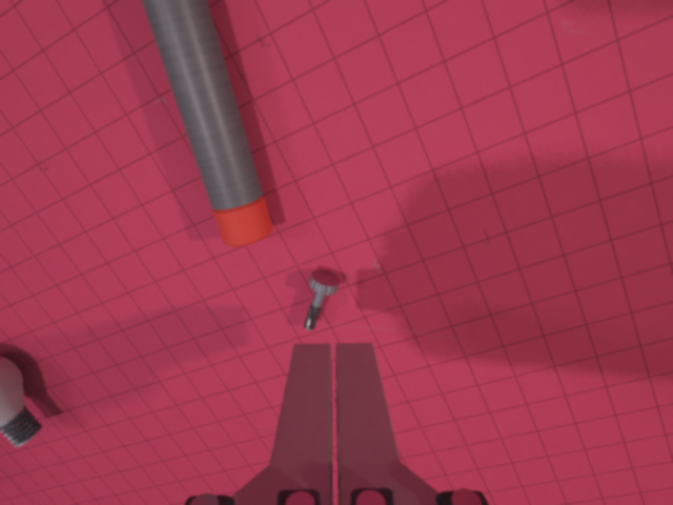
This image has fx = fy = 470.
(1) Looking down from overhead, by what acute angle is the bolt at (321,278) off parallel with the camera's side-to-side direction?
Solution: 73 deg.
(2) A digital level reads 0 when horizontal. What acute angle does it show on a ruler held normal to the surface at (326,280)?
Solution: 1 deg.
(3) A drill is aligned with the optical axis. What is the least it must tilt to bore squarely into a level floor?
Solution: 27 deg.
